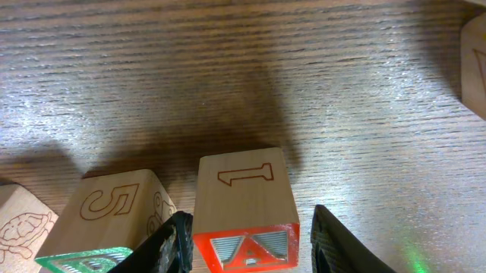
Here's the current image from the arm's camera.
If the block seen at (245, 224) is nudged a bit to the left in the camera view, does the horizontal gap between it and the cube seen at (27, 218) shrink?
yes
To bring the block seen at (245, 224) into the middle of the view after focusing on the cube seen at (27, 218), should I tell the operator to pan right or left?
right
